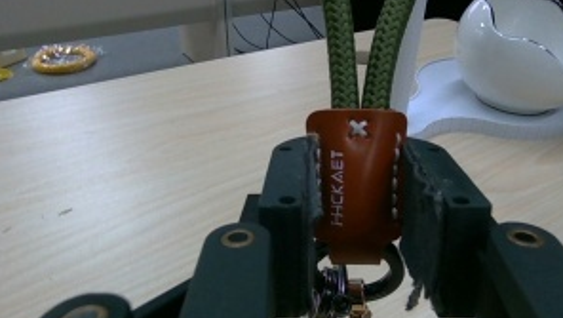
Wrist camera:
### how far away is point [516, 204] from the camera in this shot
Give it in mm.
Point [516, 204] lies at roughly 288 mm from the camera.

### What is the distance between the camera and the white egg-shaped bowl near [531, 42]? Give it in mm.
In camera coordinates, the white egg-shaped bowl near [531, 42] has a depth of 311 mm.

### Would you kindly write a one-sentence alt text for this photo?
A dark gripper holds a brown tab with white stitching and braided green cord above a light wood-grain table.

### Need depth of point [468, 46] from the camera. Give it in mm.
In camera coordinates, point [468, 46] has a depth of 359 mm.

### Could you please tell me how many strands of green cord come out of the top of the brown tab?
Two strands of green cord come out of the top of the brown tab.

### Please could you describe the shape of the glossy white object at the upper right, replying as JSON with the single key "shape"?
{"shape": "rounded, like an egg with an open top"}

